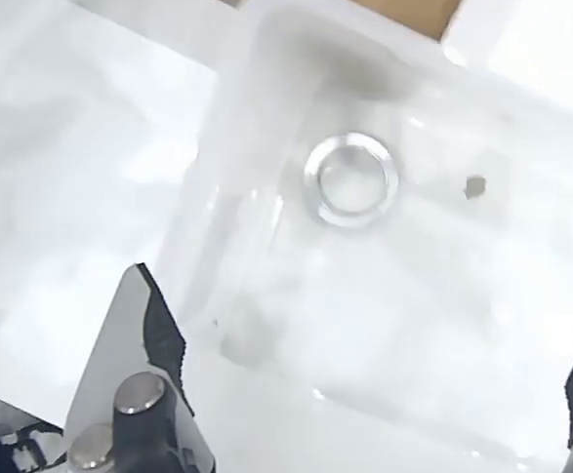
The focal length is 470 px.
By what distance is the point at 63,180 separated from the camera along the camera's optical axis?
0.956ft

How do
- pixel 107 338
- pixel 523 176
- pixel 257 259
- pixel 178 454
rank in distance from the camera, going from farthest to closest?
pixel 257 259 > pixel 523 176 > pixel 107 338 > pixel 178 454

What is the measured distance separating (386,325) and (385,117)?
0.394ft

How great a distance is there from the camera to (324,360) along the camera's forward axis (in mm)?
286

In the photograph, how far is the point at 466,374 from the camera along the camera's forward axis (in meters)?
0.270

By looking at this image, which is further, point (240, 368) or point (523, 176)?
point (240, 368)

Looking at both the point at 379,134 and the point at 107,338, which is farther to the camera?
the point at 379,134

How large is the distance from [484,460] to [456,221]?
0.498 feet

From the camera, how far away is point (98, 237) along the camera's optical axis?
0.293 m

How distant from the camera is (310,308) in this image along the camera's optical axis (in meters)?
0.281

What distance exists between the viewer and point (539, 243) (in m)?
0.246

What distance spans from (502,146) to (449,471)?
201 millimetres

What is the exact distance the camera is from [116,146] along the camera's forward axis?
0.924ft

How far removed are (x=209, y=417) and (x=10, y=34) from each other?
24.1 cm

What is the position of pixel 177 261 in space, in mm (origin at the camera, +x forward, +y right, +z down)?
(197, -41, 10)

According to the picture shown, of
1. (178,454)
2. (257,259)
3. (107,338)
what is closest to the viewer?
(178,454)

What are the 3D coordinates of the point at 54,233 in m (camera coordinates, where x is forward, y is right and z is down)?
(0.298, -0.127, -0.002)

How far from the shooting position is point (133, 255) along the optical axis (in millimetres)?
291

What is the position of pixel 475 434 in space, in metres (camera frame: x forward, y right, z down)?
(0.276, 0.113, 0.124)

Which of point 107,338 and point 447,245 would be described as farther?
point 447,245

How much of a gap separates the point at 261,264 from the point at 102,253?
88 millimetres

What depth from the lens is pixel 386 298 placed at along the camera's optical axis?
27.2 centimetres

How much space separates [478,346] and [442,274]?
0.050 metres
